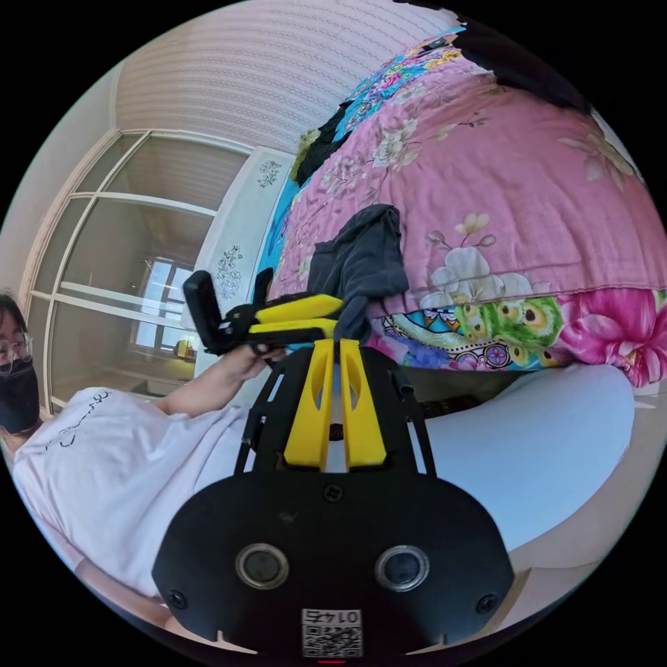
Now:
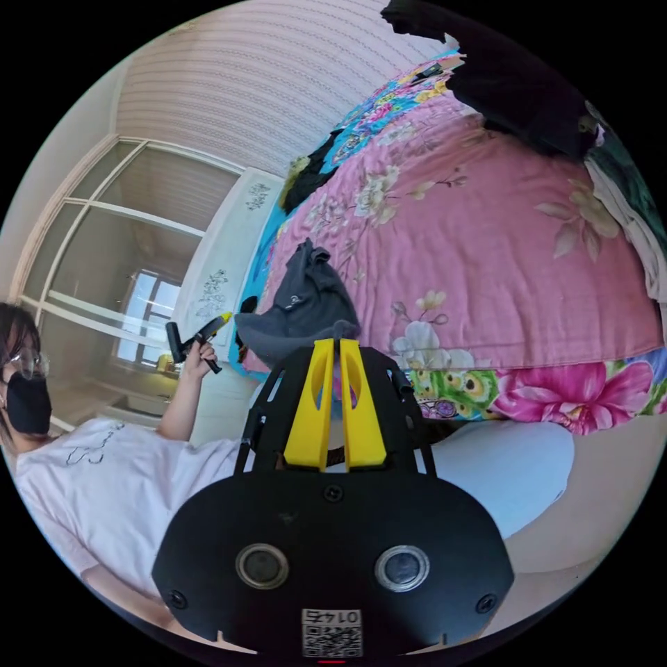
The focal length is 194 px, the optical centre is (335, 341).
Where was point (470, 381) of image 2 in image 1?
[530, 311]
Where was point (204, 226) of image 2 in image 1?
[215, 206]
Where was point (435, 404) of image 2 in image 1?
[485, 350]
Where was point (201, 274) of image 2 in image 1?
[214, 252]
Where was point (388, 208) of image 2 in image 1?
[410, 152]
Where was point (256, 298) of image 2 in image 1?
[271, 269]
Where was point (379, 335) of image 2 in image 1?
[414, 269]
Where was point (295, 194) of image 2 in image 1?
[308, 164]
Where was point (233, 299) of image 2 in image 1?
[249, 273]
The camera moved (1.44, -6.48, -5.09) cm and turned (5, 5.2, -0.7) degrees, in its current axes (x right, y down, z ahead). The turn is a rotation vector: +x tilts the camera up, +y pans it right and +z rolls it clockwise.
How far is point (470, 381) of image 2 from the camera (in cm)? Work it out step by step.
In image 1: (530, 311)
Lens distortion: too large to triangulate
Estimated depth ≈ 20.4 cm
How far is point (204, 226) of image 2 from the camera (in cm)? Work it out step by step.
In image 1: (215, 206)
Lens distortion: too large to triangulate
Estimated depth ≈ 138.8 cm
